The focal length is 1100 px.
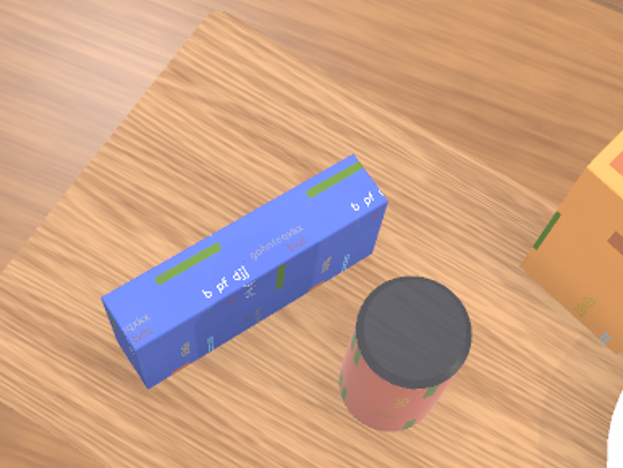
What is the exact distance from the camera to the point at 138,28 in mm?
810

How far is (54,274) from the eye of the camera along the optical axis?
0.736 meters

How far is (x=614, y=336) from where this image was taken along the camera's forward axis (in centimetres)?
72.0

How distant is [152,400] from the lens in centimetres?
70.8

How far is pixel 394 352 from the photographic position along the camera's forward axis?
60.2cm

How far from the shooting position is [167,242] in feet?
2.458

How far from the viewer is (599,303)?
27.75 inches
